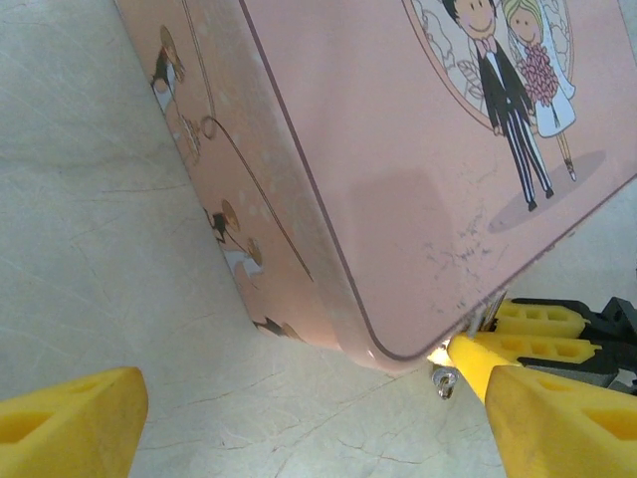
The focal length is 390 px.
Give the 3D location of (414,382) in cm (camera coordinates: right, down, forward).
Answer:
(5.8, 8.1, 22.3)

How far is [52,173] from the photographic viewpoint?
142 mm

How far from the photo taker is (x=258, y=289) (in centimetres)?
15.3

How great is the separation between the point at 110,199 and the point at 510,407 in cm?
14.9

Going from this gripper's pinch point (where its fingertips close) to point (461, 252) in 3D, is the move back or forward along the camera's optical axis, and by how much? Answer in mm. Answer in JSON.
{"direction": "forward", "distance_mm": 34}

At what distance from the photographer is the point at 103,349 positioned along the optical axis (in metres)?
0.145

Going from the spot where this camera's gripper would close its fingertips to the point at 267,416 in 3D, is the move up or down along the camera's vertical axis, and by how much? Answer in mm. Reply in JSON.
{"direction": "down", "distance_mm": 44}

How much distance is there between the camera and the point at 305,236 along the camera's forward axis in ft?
0.347

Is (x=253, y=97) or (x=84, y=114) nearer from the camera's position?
(x=253, y=97)

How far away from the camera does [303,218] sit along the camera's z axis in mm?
103

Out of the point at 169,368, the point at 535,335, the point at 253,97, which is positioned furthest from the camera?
the point at 535,335

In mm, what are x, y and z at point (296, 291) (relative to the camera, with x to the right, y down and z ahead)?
(-5, 16, 125)

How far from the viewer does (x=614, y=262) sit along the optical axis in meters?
0.371

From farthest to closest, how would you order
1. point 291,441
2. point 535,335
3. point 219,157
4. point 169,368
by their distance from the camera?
point 535,335 → point 291,441 → point 169,368 → point 219,157

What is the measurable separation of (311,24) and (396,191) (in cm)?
5.1

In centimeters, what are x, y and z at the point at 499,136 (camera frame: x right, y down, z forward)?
(6.9, -3.9, 14.5)

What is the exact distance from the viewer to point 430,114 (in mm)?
126

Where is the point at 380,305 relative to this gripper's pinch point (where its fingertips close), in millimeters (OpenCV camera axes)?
(18, -18, 13)

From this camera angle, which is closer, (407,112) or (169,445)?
(407,112)

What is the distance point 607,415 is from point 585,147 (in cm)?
15.1

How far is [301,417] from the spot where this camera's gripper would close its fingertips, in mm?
103

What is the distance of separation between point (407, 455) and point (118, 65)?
23.8 centimetres

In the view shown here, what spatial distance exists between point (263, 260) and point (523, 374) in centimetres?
8.5

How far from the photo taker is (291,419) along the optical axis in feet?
0.593

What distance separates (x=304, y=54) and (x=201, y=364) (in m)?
0.126

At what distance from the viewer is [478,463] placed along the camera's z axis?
0.797 ft

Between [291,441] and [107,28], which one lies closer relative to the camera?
[107,28]
